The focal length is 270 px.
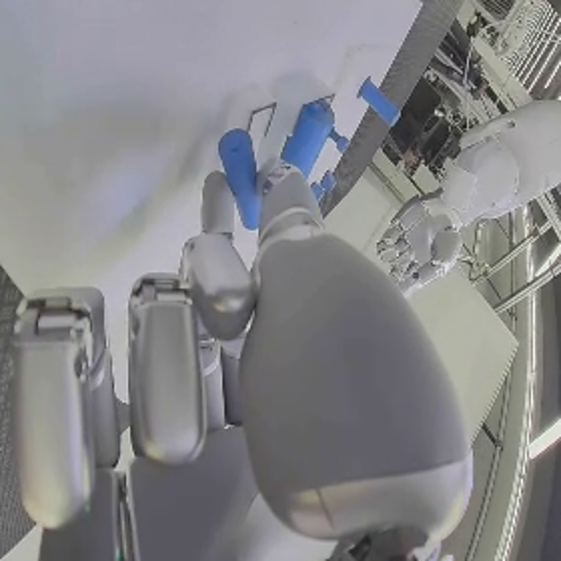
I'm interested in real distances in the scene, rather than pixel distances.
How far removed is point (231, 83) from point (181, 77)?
2.9 centimetres

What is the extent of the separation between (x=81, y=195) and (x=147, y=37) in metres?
0.05

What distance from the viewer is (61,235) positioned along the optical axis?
82mm

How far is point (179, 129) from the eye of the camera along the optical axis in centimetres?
10.2

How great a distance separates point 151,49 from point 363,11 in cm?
16.1

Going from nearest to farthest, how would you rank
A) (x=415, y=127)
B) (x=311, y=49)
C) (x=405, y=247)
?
(x=311, y=49) < (x=405, y=247) < (x=415, y=127)

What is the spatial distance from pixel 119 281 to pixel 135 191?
0.05m

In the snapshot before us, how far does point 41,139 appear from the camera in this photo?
5.6 cm

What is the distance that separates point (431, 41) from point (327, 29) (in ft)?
1.42

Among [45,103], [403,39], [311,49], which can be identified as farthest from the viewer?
[403,39]

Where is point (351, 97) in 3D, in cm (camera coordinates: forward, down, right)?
(23.9, -14.4, 7.2)

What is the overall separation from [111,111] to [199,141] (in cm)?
5.0

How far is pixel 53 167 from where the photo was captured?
0.07 metres

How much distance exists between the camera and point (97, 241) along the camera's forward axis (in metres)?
0.10

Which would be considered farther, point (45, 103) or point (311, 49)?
point (311, 49)

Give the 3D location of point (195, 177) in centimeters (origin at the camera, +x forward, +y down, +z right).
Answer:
(13.3, -4.3, -4.4)

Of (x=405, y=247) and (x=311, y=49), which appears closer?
(x=311, y=49)

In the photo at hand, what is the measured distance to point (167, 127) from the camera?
9.6cm

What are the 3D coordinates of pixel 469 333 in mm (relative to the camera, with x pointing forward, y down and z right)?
(1094, 208, 891)

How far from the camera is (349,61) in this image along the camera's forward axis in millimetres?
184

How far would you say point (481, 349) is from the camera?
1082 mm

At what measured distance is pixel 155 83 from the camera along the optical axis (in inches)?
3.08

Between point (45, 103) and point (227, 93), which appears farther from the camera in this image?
point (227, 93)
